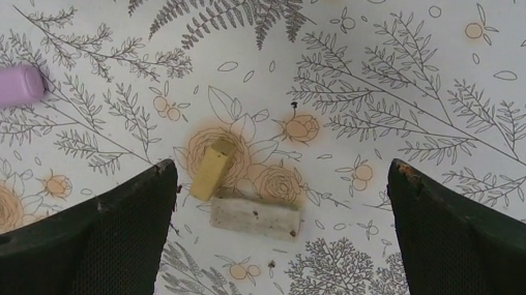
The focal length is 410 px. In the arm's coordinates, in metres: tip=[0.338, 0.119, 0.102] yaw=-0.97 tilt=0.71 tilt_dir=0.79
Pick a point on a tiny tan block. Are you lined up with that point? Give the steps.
Tiny tan block: pixel (209, 170)
Spot straight below the gripper: (308, 122)
Gap right in the picture: about -0.054 m
Gap up in the picture: about -0.026 m
Picture right, in the arm's axes = (cos(yaw), sin(yaw)) = (cos(-0.97), sin(-0.97)) = (0.565, -0.825)
Picture up, in the arm's axes = (-sin(yaw), cos(yaw)) = (0.825, 0.565)
Move = gap right * picture right + gap up * picture up = -0.054 * (0.565, -0.825) + (-0.026) * (0.825, 0.565) = (-0.052, 0.030) m
New position = tip + move = (0.338, 0.119) + (-0.052, 0.030) = (0.286, 0.149) m
Length of the move = sqrt((-0.052)^2 + 0.030^2) = 0.060 m
Lined up (within 0.02 m)? 0.060 >= 0.02, so no
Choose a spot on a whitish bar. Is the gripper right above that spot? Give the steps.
Whitish bar: pixel (255, 218)
Spot straight below the gripper: (308, 122)
Gap right in the picture: about -0.031 m
Gap up in the picture: about -0.058 m
Picture right, in the arm's axes = (cos(yaw), sin(yaw)) = (cos(-0.97), sin(-0.97)) = (0.565, -0.825)
Picture up, in the arm's axes = (-sin(yaw), cos(yaw)) = (0.825, 0.565)
Move = gap right * picture right + gap up * picture up = -0.031 * (0.565, -0.825) + (-0.058) * (0.825, 0.565) = (-0.065, -0.007) m
New position = tip + move = (0.338, 0.119) + (-0.065, -0.007) = (0.273, 0.112) m
Length of the move = sqrt((-0.065)^2 + (-0.007)^2) = 0.065 m
Lined up (within 0.02 m)? 0.065 >= 0.02, so no
